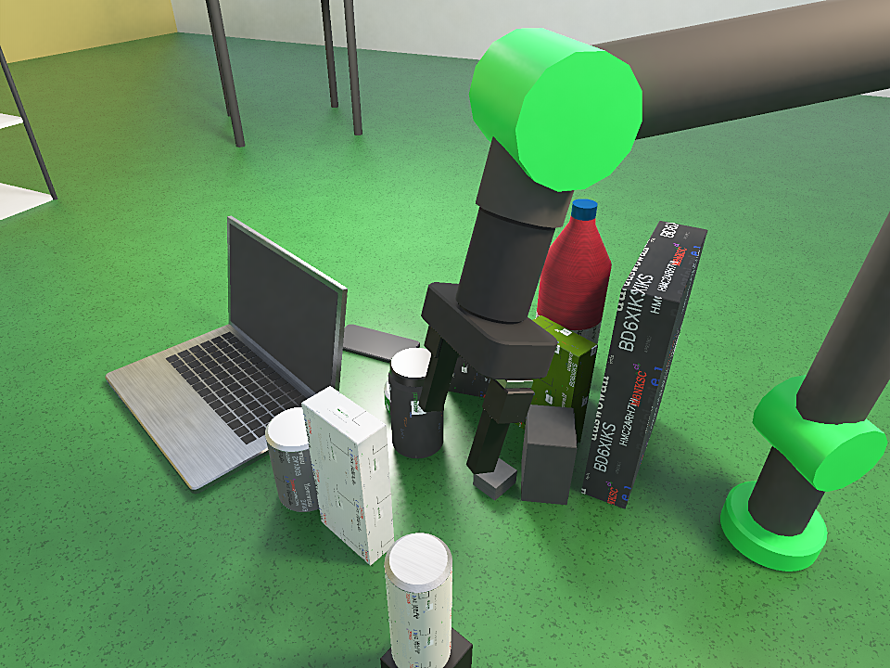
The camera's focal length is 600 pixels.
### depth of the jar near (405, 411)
75.4 centimeters.

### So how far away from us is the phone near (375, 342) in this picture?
Depth: 101.2 centimeters.

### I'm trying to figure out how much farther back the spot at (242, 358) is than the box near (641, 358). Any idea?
It's 34.5 centimeters deeper.

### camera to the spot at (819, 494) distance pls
Depth: 62.9 centimeters.

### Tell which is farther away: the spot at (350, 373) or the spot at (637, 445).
That's the spot at (350, 373).

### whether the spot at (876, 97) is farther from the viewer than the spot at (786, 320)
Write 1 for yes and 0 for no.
1

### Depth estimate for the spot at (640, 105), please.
Estimated at 35.4 centimeters.

